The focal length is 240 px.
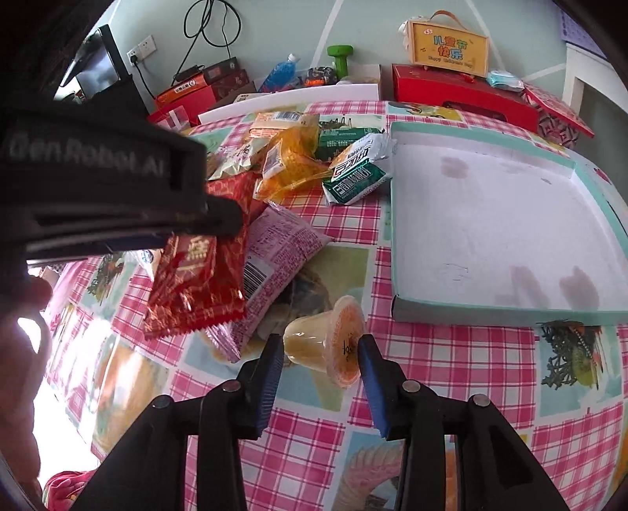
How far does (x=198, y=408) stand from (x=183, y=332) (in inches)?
1.58

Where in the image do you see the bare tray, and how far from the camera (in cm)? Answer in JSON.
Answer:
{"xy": [491, 220], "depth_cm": 16.5}

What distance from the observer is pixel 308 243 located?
15.8 centimetres

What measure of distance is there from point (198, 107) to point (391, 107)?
1.796 feet

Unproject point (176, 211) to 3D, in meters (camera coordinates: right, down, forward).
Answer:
(-0.031, -0.015, 0.045)

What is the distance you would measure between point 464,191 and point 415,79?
1.100 feet

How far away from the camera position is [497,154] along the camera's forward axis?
210 millimetres

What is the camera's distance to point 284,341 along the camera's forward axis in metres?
0.116

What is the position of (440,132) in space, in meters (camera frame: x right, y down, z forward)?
(0.145, -0.171, 0.221)

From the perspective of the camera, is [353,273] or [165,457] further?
[353,273]

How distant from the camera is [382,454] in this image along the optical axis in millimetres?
102

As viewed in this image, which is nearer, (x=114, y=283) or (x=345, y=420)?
(x=345, y=420)

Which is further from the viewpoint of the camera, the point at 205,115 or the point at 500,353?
the point at 205,115

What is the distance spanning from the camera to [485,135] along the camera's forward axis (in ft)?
0.663

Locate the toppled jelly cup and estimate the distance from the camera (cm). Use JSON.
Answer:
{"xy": [326, 346], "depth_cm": 10.4}

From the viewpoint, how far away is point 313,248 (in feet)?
0.531

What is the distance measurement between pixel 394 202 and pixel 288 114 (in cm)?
20.9

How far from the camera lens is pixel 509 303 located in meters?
0.127

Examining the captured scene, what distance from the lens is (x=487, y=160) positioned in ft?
0.692
